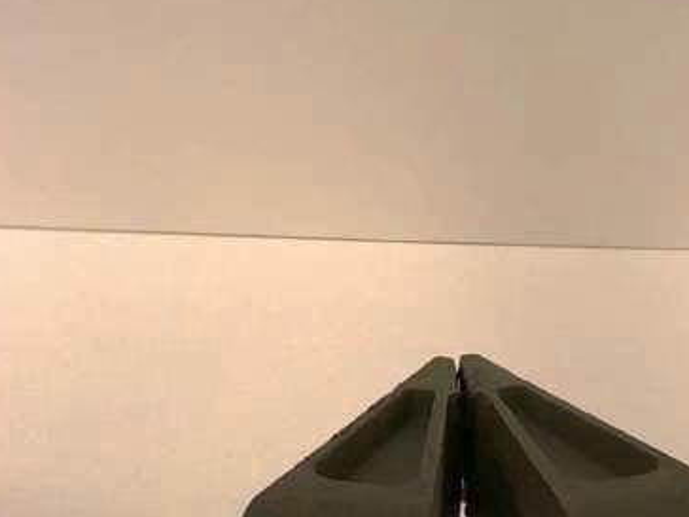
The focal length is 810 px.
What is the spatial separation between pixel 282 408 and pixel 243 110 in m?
0.25

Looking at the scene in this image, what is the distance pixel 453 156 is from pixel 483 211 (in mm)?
63

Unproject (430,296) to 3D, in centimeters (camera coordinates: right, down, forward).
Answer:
(7.5, 3.2, 68.6)

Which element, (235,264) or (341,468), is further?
(235,264)

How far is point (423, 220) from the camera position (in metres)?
0.73

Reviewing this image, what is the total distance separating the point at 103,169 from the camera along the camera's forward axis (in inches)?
30.00

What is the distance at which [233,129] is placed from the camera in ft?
2.32

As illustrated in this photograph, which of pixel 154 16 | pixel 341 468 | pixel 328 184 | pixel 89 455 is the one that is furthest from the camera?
pixel 328 184

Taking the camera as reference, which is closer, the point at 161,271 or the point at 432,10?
the point at 432,10

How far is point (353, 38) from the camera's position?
2.062 ft

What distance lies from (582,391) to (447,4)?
1.008ft

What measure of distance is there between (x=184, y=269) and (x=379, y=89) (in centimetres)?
24.5

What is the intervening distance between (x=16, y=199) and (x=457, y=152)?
43.2cm

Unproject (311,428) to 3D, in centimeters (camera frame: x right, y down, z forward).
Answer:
(-2.3, 12.4, 59.7)

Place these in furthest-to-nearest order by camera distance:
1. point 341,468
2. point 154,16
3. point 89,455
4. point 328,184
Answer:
point 328,184 > point 154,16 > point 89,455 > point 341,468

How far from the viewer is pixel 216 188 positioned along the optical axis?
750 millimetres

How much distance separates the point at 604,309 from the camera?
2.134 ft

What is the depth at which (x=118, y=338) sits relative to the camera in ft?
2.26

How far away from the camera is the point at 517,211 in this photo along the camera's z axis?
2.308ft

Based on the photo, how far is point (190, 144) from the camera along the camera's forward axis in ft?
2.38

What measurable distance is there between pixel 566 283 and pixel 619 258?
5.9 centimetres

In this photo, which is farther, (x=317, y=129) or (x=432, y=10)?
(x=317, y=129)

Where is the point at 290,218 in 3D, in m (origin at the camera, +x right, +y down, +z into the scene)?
(-0.048, -0.038, 0.758)
